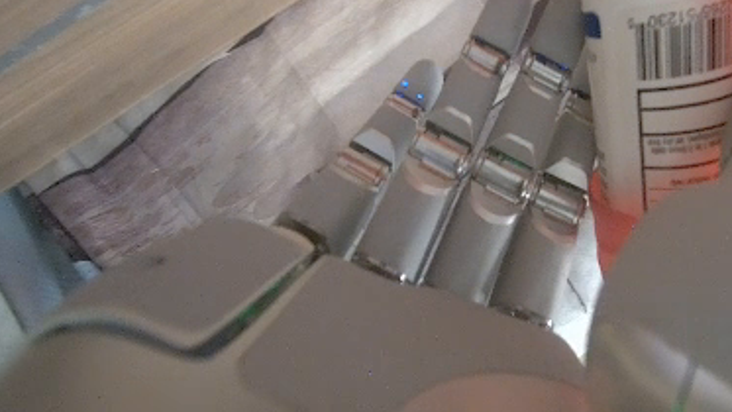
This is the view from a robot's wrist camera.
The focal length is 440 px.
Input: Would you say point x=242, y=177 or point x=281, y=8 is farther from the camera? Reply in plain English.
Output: It would be point x=242, y=177.
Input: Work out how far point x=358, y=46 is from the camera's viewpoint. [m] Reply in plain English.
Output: Approximately 0.549 m.
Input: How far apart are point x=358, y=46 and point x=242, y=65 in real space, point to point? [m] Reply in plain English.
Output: ~0.144 m
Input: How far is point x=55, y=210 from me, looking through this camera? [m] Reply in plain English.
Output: Approximately 0.661 m.
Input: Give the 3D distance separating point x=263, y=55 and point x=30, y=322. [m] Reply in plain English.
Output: The distance is about 0.410 m.
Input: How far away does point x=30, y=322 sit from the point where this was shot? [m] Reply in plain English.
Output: The depth is 0.653 m.
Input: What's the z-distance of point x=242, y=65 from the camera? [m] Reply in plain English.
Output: Roughly 0.586 m.
